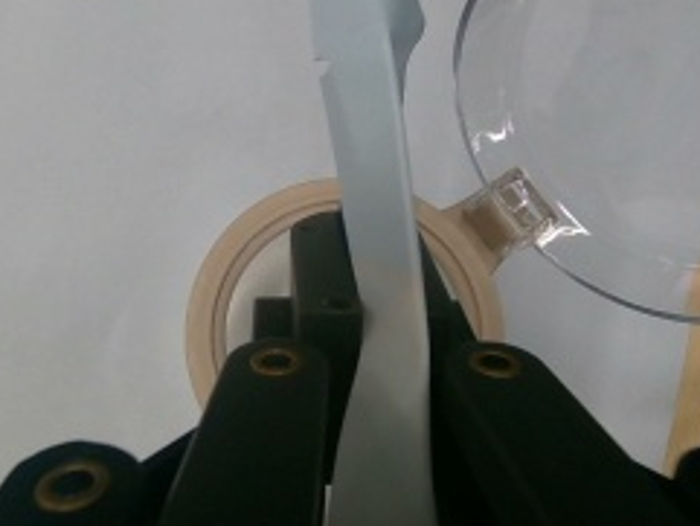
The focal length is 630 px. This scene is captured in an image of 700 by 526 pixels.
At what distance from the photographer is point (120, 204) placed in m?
0.245

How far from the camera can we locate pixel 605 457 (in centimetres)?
6.4

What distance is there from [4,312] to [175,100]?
0.107 meters

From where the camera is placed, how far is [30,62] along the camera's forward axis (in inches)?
9.79

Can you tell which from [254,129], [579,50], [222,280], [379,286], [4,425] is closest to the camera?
[379,286]

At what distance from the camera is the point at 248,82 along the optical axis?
262 mm

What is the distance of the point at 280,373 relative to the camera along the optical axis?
3.02 inches

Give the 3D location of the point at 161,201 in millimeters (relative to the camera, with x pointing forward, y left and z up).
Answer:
(248, 76, 24)

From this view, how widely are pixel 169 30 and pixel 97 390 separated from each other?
0.149 meters

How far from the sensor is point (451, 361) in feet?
0.270

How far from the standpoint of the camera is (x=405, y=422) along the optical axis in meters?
0.082

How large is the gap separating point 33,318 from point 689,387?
0.882 ft

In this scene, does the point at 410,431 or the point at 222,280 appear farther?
the point at 222,280

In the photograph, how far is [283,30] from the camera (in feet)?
0.878

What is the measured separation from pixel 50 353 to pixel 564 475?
0.712 ft

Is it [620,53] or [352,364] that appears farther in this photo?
[620,53]

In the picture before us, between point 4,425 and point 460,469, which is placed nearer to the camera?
point 460,469

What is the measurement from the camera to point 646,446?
0.866 ft

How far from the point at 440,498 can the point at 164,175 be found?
0.201 meters

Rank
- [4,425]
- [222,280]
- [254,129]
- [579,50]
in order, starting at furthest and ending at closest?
[579,50]
[254,129]
[4,425]
[222,280]

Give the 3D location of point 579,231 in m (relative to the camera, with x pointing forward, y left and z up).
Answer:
(0.147, -0.052, 0.007)

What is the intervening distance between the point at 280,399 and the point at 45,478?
0.085 feet

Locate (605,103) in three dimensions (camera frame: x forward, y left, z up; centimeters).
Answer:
(28.6, -11.2, 7.0)
